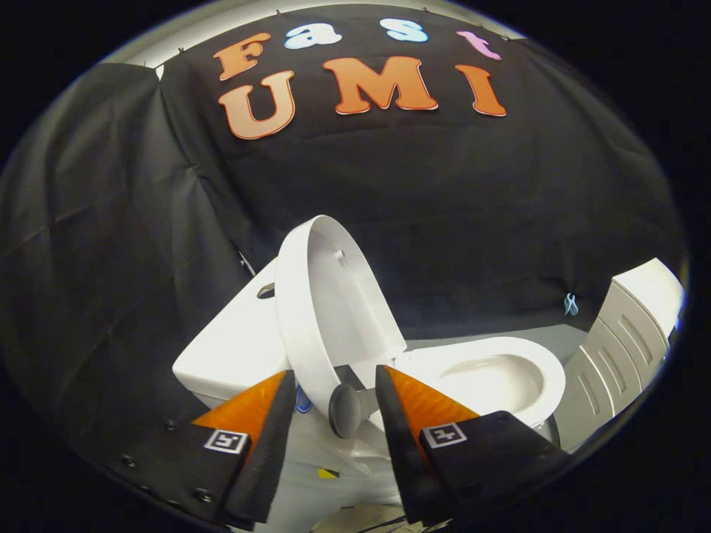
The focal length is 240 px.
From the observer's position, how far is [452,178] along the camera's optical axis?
82.9cm

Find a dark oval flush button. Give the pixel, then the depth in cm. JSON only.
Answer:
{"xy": [265, 291], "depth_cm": 36.3}

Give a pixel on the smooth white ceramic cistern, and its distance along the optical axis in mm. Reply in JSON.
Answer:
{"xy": [238, 333], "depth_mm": 266}

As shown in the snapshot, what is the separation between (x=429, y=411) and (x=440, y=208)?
92.1cm

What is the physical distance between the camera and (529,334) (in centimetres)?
105.2

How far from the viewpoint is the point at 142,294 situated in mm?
590

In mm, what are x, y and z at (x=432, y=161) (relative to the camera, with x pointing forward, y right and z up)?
(805, 296, 455)

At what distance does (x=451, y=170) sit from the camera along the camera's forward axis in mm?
814

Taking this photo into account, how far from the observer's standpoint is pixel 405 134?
2.507 feet

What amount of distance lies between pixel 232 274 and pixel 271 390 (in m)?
0.975

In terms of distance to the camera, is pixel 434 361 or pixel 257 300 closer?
pixel 257 300

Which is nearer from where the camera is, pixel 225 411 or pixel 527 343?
pixel 225 411

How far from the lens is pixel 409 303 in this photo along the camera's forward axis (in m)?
1.130

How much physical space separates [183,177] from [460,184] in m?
1.101

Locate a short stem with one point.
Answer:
[368, 401]

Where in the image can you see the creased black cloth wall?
(97, 244)

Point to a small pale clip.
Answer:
[569,303]

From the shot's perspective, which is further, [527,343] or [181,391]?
[181,391]

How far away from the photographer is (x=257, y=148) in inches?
32.65

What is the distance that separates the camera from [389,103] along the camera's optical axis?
0.703 metres

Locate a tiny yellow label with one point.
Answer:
(326, 473)

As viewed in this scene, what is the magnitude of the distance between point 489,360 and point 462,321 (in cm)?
63.3

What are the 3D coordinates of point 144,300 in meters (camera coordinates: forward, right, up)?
(0.596, -0.723, -0.129)
